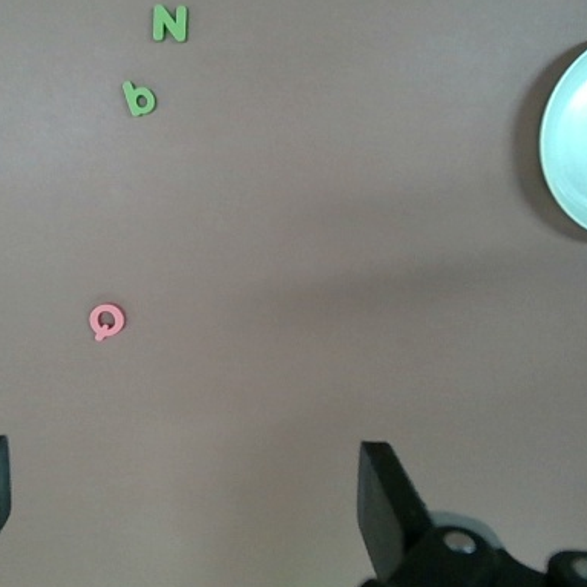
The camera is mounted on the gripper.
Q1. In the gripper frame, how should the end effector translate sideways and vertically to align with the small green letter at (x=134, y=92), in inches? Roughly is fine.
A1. You'd move 3 in left and 7 in up.

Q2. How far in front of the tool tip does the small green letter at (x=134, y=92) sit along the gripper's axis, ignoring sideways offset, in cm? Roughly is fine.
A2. 40 cm or so.

